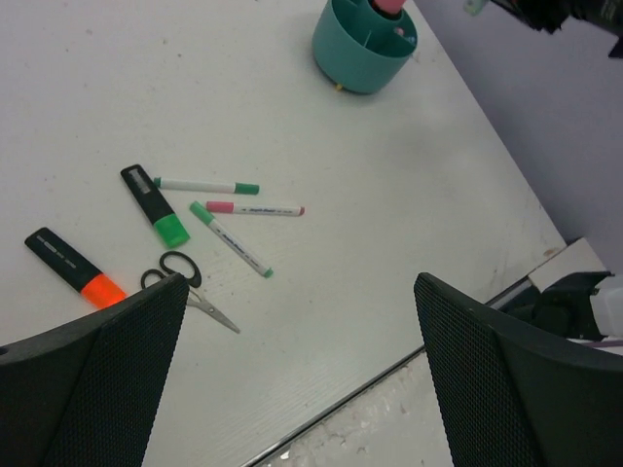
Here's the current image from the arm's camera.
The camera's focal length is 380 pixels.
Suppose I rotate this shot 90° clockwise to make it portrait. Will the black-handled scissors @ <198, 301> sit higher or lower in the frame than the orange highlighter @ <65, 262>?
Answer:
lower
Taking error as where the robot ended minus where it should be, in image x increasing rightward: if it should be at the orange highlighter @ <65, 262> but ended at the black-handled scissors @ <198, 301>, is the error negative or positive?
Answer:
positive
